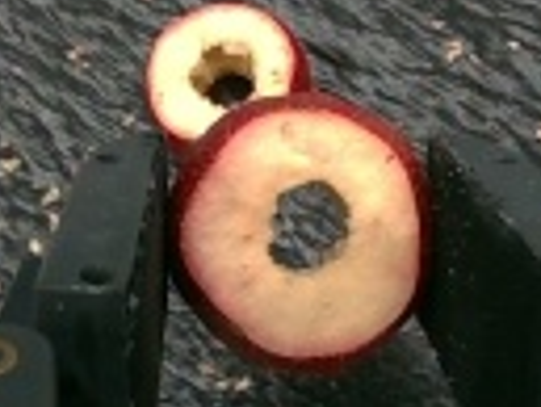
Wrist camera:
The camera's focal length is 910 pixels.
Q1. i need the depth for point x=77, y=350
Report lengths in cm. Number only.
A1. 7.3

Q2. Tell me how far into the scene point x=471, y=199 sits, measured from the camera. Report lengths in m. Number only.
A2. 0.090

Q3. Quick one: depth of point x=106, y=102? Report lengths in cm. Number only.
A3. 17.6

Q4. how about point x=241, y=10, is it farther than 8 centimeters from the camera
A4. Yep

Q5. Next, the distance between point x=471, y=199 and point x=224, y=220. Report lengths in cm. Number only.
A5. 2.7

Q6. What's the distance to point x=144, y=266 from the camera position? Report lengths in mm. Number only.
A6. 84

